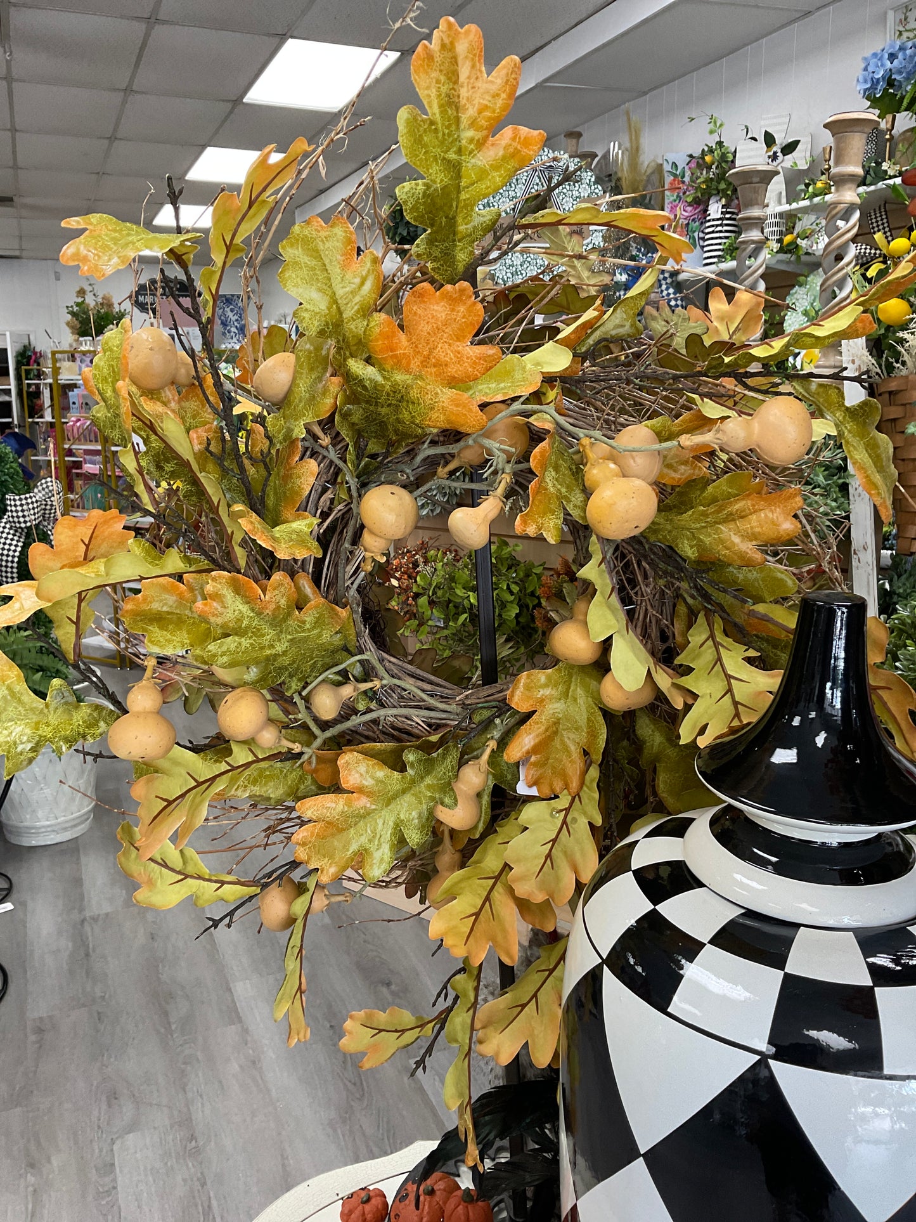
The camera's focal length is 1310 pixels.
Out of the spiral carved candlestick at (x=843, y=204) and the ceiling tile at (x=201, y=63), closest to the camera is the spiral carved candlestick.
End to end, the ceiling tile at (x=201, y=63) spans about 0.48 meters.
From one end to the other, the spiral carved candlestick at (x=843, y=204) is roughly 0.36 meters.
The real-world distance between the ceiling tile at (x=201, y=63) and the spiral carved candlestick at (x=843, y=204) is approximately 3.25 meters.
